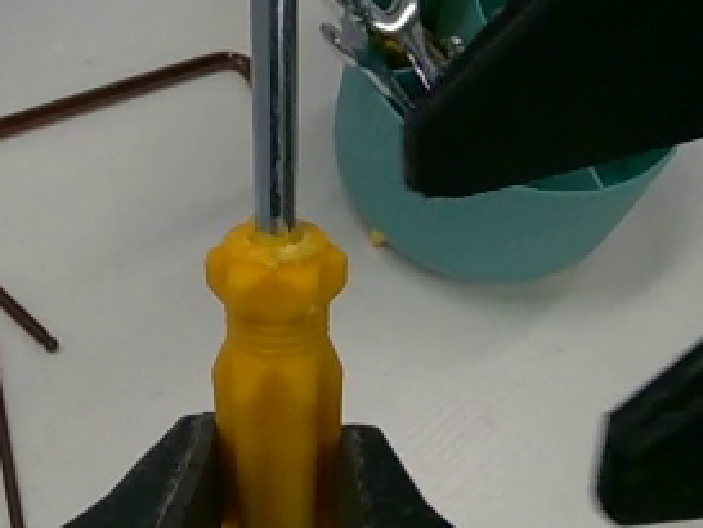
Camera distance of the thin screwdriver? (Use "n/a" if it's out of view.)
Around 0.119 meters.
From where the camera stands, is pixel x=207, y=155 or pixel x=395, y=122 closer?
Pixel x=395, y=122.
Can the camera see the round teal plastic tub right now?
Yes.
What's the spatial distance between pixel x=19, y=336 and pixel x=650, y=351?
Around 0.289 meters.
